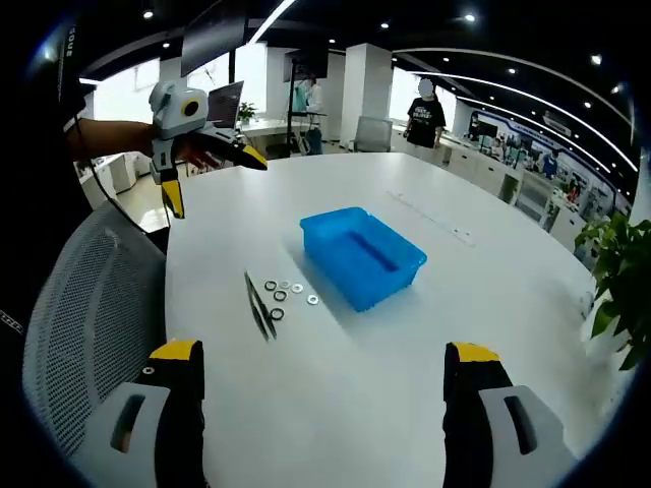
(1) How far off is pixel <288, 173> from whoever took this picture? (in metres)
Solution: 0.680
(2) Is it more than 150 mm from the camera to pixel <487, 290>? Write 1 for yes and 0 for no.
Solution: 1
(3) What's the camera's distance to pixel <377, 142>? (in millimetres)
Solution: 2206
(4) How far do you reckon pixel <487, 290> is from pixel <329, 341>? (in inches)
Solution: 11.5
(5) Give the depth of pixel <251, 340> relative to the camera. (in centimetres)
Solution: 22.0
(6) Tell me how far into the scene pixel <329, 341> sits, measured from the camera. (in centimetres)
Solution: 22.9
